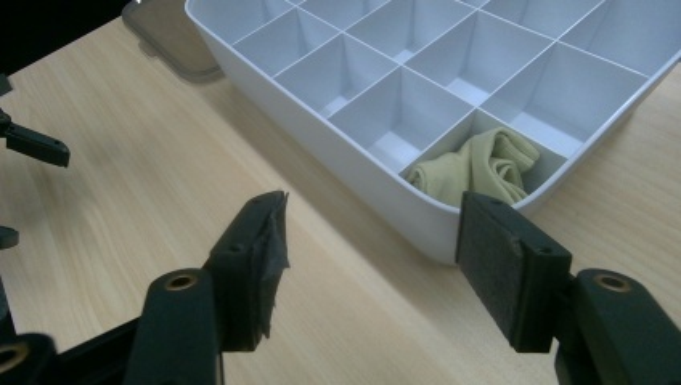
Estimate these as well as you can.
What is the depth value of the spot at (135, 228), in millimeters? I'd estimate 272 mm.
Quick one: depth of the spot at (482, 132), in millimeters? About 210 mm.
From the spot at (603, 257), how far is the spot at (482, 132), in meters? My estimate is 0.102 m.
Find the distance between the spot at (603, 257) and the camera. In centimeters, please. The depth is 20.5 cm.
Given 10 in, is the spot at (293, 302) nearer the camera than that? yes
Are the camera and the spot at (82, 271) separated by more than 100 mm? yes
